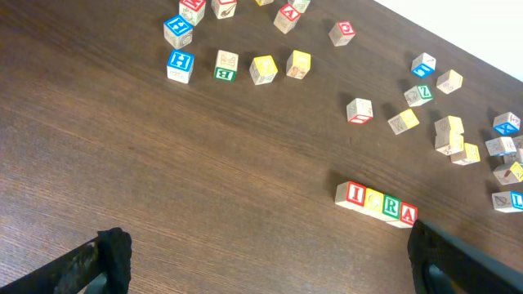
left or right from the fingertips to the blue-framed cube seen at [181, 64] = Left.
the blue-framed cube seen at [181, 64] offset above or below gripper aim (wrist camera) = 15 mm up.
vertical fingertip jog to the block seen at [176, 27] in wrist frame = 60 mm up.
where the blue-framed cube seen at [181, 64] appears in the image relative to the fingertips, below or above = Above.
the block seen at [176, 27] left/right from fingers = 122 mm to the left.
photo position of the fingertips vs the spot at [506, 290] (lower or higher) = Higher.
